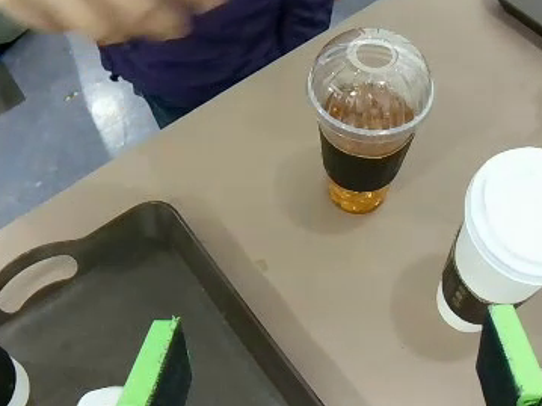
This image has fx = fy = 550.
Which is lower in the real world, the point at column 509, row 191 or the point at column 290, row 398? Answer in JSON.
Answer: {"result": "point at column 290, row 398"}
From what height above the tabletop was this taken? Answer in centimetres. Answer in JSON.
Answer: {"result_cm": 44.0}
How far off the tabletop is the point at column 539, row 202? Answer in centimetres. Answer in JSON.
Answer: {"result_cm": 16.8}
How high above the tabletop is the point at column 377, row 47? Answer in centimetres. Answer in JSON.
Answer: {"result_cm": 17.5}
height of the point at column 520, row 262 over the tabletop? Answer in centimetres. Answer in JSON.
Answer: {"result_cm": 16.1}
